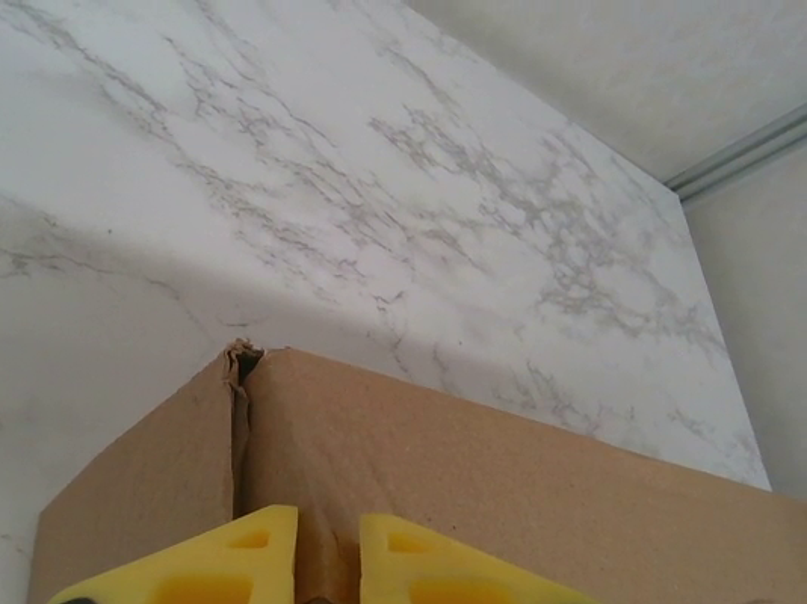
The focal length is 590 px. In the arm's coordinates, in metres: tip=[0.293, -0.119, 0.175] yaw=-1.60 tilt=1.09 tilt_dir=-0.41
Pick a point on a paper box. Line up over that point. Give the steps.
Paper box: pixel (493, 467)
Spot straight below the gripper: (330, 544)
Offset right in the picture: about 0.055 m
Offset up in the picture: about 0.025 m
Picture right, in the arm's axes = (cos(yaw), sin(yaw)) = (cos(-1.60), sin(-1.60)) = (-0.029, -1.000)
Picture up, in the arm's axes = (-sin(yaw), cos(yaw)) = (1.000, -0.029)
Move = offset right * picture right + offset up * picture up = 0.055 * (-0.029, -1.000) + 0.025 * (1.000, -0.029) = (0.023, -0.056) m
Target = tip + move = (0.293, -0.119) + (0.023, -0.056) = (0.316, -0.175) m
Length of the move = sqrt(0.023^2 + (-0.056)^2) = 0.061 m
Lined up before moving (within 0.02 m)? 0.061 >= 0.02, so no
